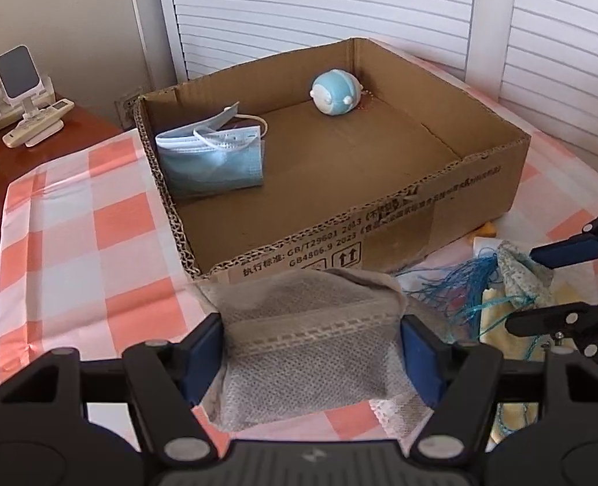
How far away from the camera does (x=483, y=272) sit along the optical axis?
272 mm

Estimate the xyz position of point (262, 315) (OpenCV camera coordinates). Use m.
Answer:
(-0.012, 0.024, 0.143)

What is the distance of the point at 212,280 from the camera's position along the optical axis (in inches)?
8.44

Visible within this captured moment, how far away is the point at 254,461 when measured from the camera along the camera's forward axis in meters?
0.058

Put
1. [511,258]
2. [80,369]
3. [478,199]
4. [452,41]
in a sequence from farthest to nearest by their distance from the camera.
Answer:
[452,41] > [478,199] > [511,258] > [80,369]

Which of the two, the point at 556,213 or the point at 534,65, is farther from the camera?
the point at 534,65

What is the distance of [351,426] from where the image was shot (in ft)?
0.755

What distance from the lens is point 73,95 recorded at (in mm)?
870

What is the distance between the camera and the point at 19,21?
2.213 ft

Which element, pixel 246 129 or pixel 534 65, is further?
pixel 534 65

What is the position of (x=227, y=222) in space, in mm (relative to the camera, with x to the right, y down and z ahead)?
(-54, -15, 324)

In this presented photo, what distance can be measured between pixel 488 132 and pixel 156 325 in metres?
0.294

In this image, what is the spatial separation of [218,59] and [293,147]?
2.036 ft

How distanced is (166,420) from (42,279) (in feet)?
1.040

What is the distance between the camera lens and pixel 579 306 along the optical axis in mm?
192

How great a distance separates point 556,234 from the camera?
30.9cm

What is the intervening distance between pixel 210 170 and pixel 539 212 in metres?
0.277

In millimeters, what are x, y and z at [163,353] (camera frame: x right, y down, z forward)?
(-34, 28, 101)

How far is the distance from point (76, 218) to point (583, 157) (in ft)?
1.935

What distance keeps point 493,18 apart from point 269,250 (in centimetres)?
42.3

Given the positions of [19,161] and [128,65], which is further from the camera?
[128,65]

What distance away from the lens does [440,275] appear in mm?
298

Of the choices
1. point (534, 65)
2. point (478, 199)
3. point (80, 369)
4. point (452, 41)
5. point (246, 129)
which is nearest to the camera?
point (80, 369)
